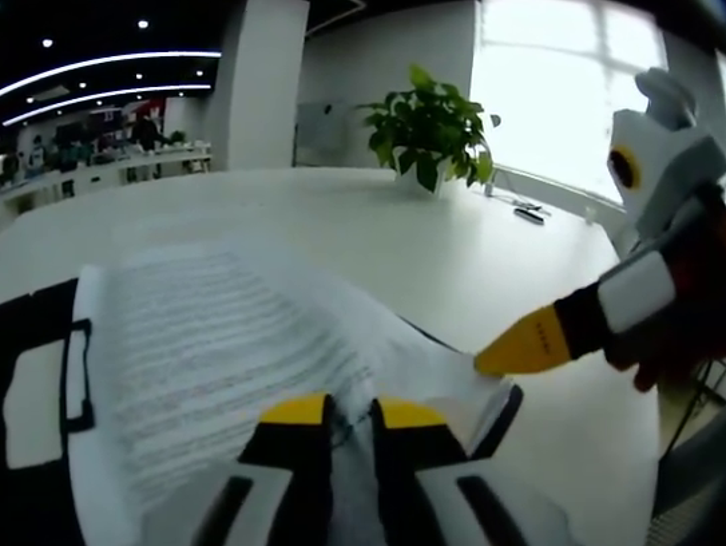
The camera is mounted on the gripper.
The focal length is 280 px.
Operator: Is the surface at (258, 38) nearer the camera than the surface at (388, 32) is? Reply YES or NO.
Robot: YES
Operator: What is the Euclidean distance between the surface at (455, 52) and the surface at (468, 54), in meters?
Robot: 0.14 m
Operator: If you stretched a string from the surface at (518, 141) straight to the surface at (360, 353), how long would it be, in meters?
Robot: 2.41 m
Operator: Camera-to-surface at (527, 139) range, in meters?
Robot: 1.80 m
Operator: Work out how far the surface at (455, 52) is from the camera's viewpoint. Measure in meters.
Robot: 1.92 m
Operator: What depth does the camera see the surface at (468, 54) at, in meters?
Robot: 1.84 m
